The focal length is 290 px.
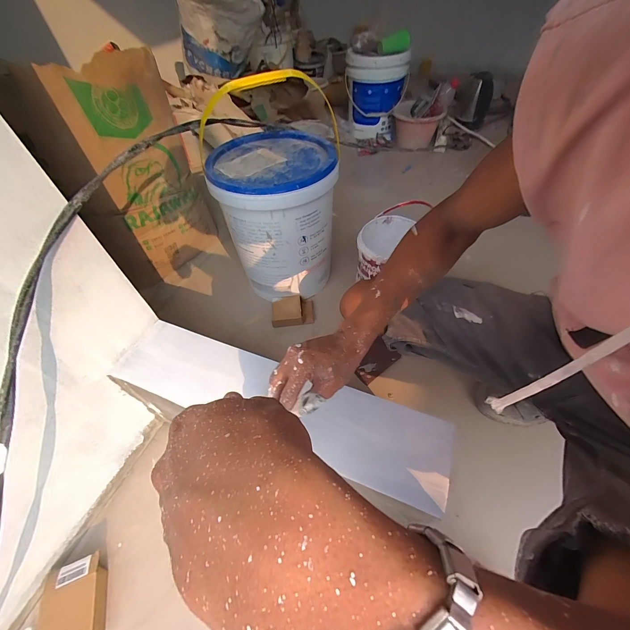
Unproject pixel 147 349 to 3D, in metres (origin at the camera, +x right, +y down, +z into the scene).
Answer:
(-0.318, 0.066, 0.548)

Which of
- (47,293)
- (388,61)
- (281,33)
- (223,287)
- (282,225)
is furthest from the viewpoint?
(281,33)

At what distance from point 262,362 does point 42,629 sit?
55.4 centimetres

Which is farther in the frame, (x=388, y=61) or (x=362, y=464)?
(x=388, y=61)

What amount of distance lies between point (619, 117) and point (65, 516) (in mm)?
882

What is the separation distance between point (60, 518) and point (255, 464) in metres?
0.681

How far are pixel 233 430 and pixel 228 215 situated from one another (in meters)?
0.633

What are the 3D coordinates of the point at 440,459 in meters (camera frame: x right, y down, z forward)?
(0.179, 0.205, 0.410)

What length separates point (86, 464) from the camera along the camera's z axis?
532mm

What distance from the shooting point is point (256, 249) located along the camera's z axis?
2.348ft

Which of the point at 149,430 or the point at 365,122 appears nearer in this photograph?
the point at 149,430

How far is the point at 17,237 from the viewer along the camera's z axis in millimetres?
351

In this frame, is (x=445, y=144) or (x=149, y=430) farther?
(x=445, y=144)

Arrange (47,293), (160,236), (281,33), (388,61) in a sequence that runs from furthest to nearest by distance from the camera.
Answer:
(281,33), (388,61), (160,236), (47,293)

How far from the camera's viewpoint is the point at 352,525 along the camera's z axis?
83 millimetres

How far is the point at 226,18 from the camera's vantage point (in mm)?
1448

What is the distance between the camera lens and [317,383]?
36.7 cm

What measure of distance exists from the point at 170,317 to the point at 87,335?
1.179ft

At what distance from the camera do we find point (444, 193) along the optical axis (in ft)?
5.180

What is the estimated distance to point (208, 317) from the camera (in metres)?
0.862

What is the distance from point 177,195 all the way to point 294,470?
96.1cm

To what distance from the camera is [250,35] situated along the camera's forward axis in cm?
166.9

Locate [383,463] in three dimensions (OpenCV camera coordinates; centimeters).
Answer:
(9.8, 21.4, 41.5)
